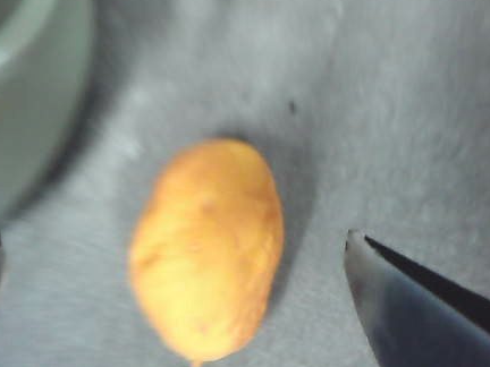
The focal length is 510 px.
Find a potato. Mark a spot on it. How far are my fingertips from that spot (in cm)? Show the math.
Where the fingertips would meet: pixel (175, 243), depth ≈ 13.4 cm
Potato: pixel (205, 247), depth ≈ 19.7 cm
Ahead = object depth - fingertip depth = 19.7 - 13.4 = 6.3 cm
Right of the fingertips ≈ 1.2 cm
Down from the fingertips ≈ 1.4 cm
Total distance = sqrt(ahead^2 + right^2 + down^2) = sqrt(6.3^2 + 1.2^2 + 1.4^2) = 6.6 cm
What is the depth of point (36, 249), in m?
0.284
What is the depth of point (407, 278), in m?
0.104
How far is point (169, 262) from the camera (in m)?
0.200
